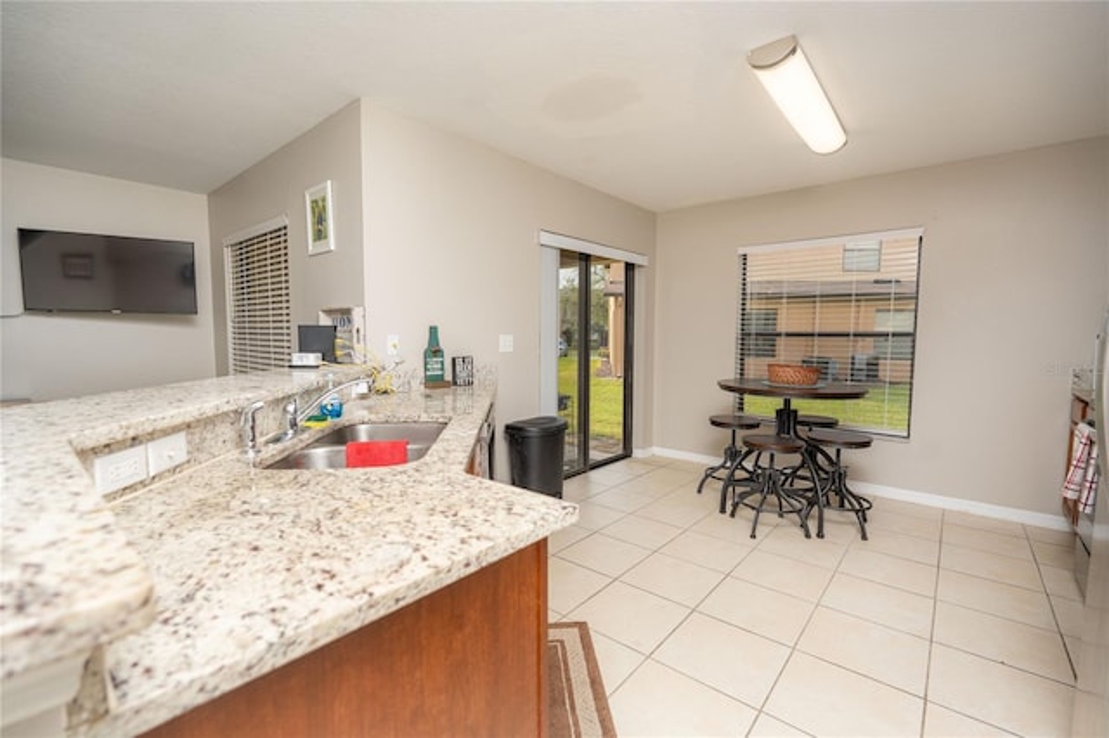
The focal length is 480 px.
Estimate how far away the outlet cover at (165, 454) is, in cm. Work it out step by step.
Edges: (147, 460), (188, 446)
True span ≈ 10.1 cm
Span in the image = √((188 - 147)² + (460 - 446)²) = 43 px
Depth = focal length · true span / span in the image = 480 · 10.1 / 43 = 112.7 cm
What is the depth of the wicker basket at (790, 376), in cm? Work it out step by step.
Edges: (766, 373), (819, 376)
True span ≈ 36.4 cm
Span in the image = √((819 - 766)² + (376 - 373)²) = 53 px
Depth = focal length · true span / span in the image = 480 · 36.4 / 53 = 329.7 cm
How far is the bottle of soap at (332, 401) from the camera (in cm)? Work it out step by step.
Edges: (331, 387), (331, 420)
True span ≈ 13.4 cm
Span in the image = 420 - 387 = 33 px
Depth = focal length · true span / span in the image = 480 · 13.4 / 33 = 194.9 cm
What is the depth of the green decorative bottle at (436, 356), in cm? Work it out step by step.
Edges: (430, 325), (436, 387)
True span ≈ 37.1 cm
Span in the image = √((436 - 430)² + (387 - 325)²) = 62 px
Depth = focal length · true span / span in the image = 480 · 37.1 / 62 = 287.2 cm
